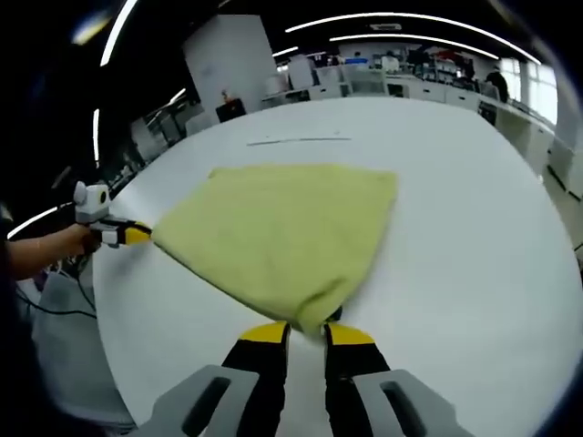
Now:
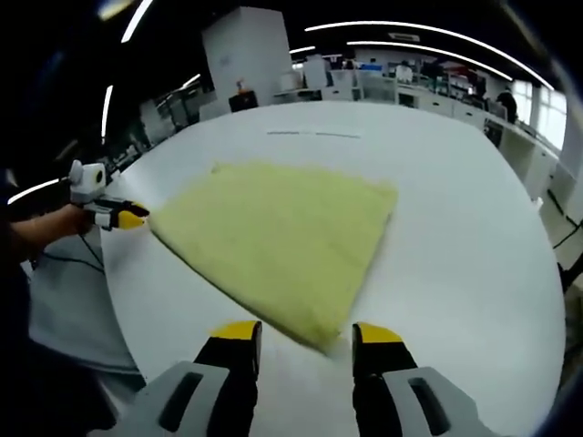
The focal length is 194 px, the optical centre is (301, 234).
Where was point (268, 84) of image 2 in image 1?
[254, 90]
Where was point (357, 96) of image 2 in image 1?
[345, 91]
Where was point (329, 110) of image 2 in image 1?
[319, 109]
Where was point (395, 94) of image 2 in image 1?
[384, 85]
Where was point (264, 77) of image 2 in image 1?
[249, 83]
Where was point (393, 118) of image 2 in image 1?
[386, 111]
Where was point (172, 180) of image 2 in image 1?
[153, 209]
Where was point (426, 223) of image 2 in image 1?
[443, 254]
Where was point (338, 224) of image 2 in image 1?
[323, 276]
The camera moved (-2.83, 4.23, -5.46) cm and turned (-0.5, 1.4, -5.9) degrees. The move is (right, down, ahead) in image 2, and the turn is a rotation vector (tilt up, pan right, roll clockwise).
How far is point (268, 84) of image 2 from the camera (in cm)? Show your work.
In image 1: (254, 90)
Lens distortion: too large to triangulate
Depth by eye ≈ 236.0 cm
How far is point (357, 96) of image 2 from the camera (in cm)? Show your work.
In image 1: (345, 91)
Lens distortion: too large to triangulate
Depth by eye ≈ 180.9 cm
